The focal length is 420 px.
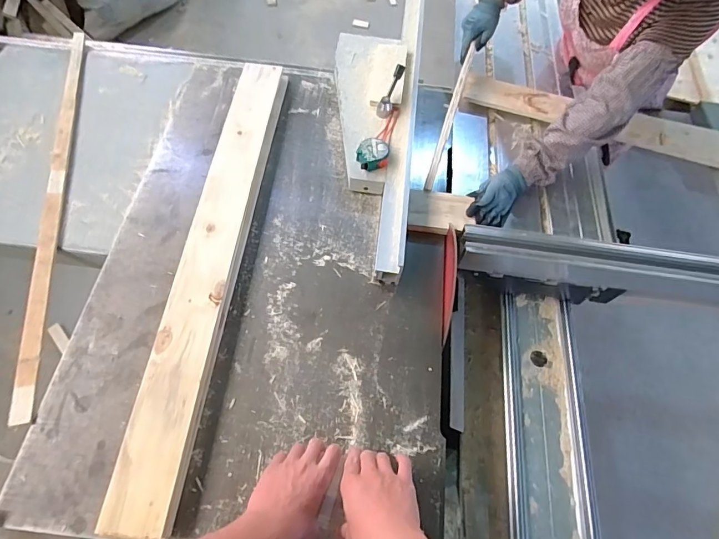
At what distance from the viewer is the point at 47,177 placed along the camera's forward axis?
2.655 ft

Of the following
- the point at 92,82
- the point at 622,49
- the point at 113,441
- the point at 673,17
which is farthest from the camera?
the point at 92,82

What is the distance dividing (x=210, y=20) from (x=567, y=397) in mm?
2071

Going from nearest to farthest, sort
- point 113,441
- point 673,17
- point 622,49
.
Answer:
point 113,441 < point 673,17 < point 622,49

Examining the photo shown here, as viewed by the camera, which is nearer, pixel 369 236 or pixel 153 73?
pixel 369 236

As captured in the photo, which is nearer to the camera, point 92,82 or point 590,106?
point 590,106

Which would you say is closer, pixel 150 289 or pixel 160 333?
pixel 160 333

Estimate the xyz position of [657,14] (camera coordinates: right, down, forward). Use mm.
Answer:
(529, -453, 747)

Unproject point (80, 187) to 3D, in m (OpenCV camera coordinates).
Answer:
(-0.536, -0.157, 0.809)

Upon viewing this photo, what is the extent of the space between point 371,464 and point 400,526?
10.0 cm

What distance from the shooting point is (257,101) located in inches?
36.14

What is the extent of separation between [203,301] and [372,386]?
0.320 metres

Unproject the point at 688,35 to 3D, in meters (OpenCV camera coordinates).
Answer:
(0.585, -0.416, 0.749)

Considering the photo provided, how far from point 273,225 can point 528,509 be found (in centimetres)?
69.2

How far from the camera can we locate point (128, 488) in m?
0.572

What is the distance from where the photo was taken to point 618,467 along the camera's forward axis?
155.8 cm

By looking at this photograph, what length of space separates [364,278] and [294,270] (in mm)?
134

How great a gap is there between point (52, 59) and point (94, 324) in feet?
2.045

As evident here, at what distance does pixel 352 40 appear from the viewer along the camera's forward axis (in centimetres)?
100.8

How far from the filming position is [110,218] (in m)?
0.796

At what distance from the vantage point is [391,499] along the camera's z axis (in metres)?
0.485

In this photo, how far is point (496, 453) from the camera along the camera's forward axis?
2.700 ft

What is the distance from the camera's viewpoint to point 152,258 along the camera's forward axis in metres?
0.778
